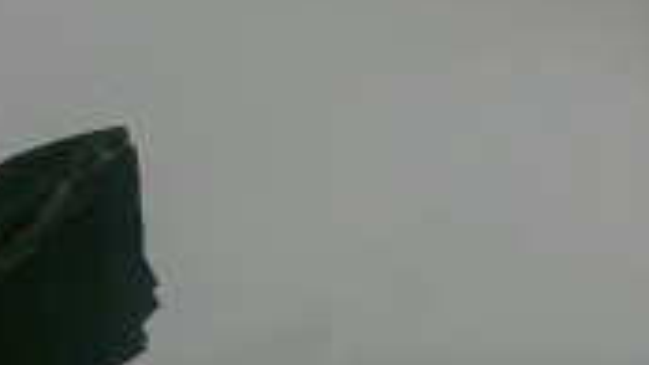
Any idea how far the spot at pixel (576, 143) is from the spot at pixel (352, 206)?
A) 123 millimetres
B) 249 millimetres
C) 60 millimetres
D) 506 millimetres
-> C)
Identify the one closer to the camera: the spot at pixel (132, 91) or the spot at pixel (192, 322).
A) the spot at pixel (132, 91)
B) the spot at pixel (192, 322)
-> B)
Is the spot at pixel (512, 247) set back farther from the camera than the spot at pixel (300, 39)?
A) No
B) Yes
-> A)
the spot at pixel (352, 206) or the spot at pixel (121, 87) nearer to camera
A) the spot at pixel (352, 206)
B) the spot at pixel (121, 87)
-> A)
